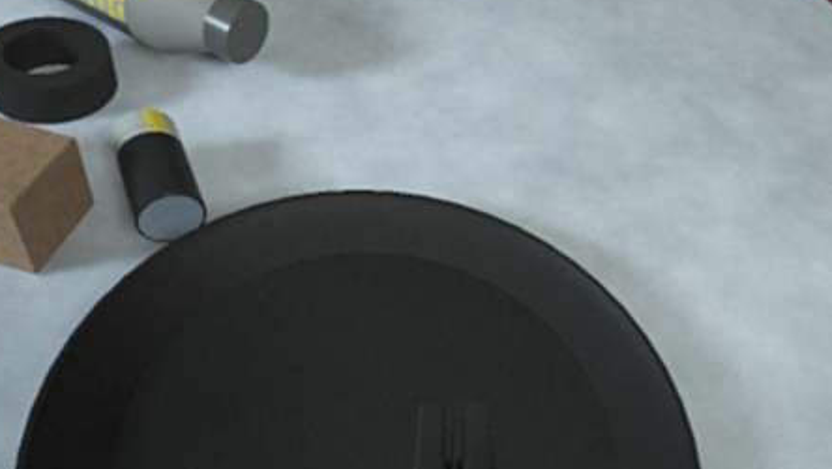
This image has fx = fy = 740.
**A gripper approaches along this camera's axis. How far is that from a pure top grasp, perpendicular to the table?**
About 42°.

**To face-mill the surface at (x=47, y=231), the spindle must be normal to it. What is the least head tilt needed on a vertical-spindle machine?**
About 90°.

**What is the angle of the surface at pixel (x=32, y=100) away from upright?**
About 0°.

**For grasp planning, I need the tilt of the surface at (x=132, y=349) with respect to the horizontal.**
About 25°.

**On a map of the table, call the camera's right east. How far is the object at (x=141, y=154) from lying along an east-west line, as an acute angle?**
About 66°.

